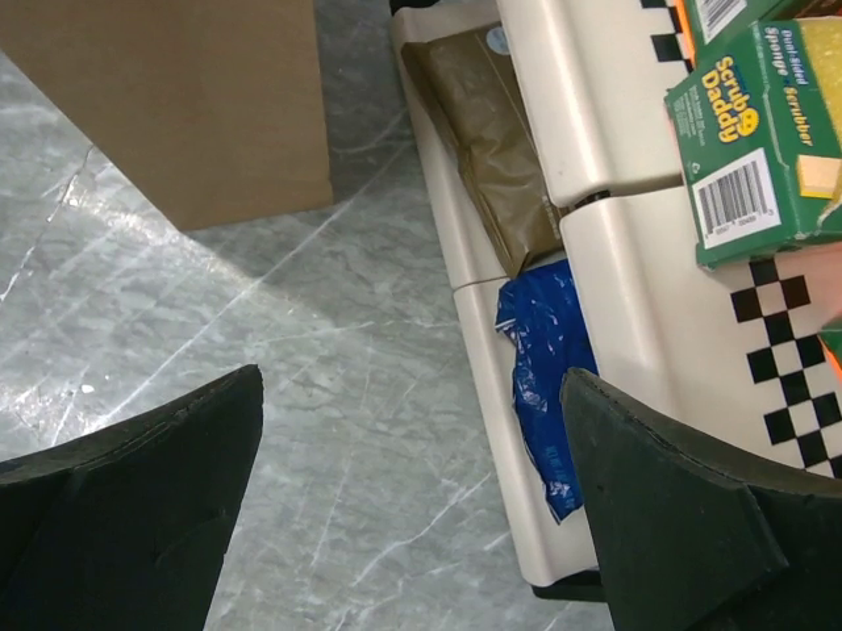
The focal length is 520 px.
Input: Could you work out how far sideways the hand has to go to line up with the blue packet? Round it.
Output: 3 in right
Input: how far is the brown pouch away from the gripper tips
Round it.
Output: 11 in
